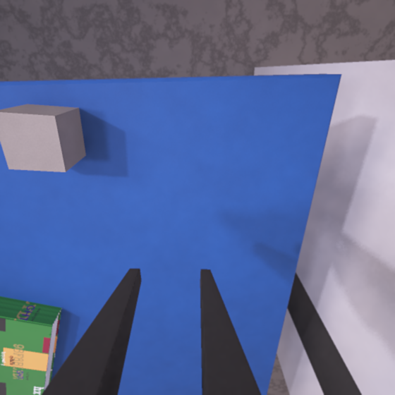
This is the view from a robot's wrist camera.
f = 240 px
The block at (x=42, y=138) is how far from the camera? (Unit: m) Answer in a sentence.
It's 0.136 m away.
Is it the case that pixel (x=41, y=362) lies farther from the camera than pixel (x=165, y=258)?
Yes.
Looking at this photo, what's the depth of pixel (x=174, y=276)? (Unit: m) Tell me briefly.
About 0.235 m from the camera.
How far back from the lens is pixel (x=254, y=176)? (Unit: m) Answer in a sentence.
I'd estimate 0.188 m.
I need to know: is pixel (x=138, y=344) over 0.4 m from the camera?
No.
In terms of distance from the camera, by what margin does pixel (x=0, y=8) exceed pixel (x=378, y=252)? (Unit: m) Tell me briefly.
Around 0.408 m deeper.
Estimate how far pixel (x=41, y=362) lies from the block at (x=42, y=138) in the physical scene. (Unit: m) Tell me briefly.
Around 0.257 m, point to point.
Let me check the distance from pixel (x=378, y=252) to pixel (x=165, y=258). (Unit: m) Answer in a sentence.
That's roughly 0.259 m.
